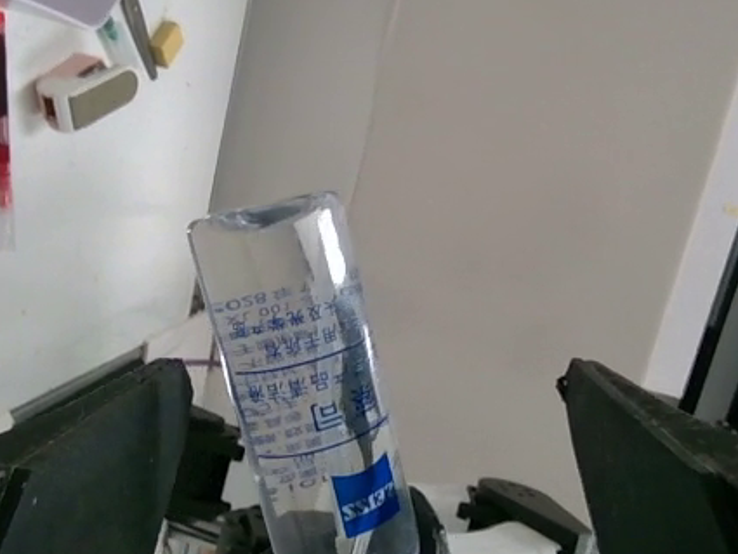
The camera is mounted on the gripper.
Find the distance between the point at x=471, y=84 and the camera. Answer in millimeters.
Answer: Around 799 millimeters.
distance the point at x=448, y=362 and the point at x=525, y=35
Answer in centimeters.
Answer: Around 40.3 centimeters.
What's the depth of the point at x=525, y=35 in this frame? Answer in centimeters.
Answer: Around 77.6 centimeters.
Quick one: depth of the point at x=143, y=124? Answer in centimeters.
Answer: Around 57.9 centimeters.
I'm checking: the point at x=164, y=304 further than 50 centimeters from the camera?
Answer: Yes.
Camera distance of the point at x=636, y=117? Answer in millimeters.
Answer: Around 762 millimeters.
